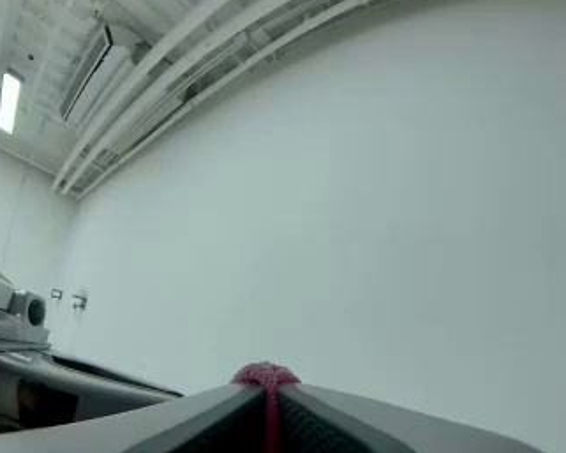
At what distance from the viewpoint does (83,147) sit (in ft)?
7.63

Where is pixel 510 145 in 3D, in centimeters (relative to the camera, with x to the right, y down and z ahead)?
(60.5, -22.6, 58.1)

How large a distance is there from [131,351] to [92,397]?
4.555 feet

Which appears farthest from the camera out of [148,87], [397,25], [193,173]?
[148,87]

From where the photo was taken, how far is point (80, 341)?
1.64m

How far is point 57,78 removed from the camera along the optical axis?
6.111 ft

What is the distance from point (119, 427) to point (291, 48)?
70.84 inches

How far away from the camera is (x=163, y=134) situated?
215.8 cm

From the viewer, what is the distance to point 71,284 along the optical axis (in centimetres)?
225.6

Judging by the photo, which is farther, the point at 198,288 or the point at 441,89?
the point at 198,288

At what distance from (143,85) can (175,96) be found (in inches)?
10.04

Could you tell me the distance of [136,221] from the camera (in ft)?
5.64

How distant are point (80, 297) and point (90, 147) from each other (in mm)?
1613

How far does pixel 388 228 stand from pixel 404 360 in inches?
13.34

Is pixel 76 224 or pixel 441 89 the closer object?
pixel 441 89

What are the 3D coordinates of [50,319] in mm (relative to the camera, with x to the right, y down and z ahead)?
(-2833, 1092, 2467)

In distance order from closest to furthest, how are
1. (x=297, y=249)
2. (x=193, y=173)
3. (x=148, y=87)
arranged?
(x=297, y=249) < (x=193, y=173) < (x=148, y=87)

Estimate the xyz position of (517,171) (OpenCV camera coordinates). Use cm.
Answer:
(59.0, -14.8, 54.8)

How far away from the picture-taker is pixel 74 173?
2855mm

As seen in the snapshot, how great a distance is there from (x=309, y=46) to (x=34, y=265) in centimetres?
413.3

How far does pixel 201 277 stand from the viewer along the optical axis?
1.05 metres

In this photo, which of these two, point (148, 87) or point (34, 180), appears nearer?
point (148, 87)

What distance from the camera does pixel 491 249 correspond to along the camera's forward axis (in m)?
0.52
